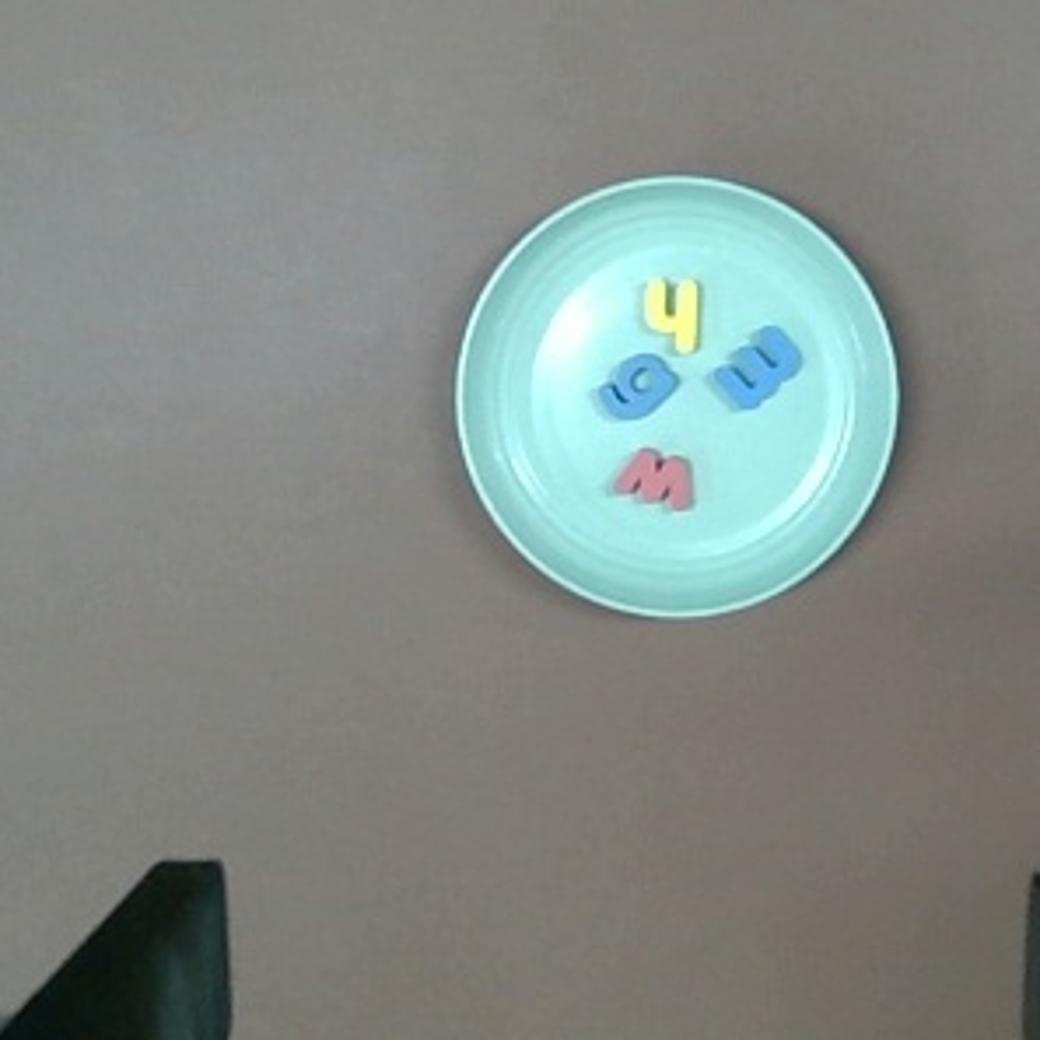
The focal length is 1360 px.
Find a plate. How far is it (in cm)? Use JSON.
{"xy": [677, 379], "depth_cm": 63.4}
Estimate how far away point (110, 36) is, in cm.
62.2
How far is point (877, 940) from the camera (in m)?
0.67
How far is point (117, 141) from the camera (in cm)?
62.6
